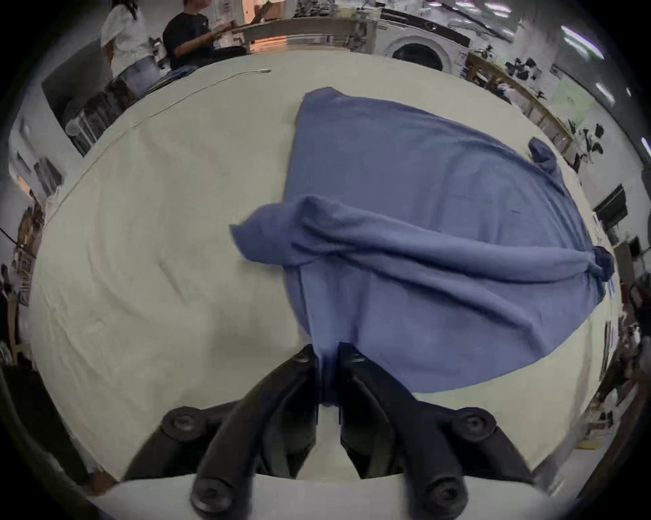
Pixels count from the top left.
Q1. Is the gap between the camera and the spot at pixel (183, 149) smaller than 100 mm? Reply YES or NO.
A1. NO

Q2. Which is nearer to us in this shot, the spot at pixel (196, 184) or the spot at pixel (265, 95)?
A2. spot at pixel (196, 184)

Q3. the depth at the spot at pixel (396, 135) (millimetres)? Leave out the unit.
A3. 168

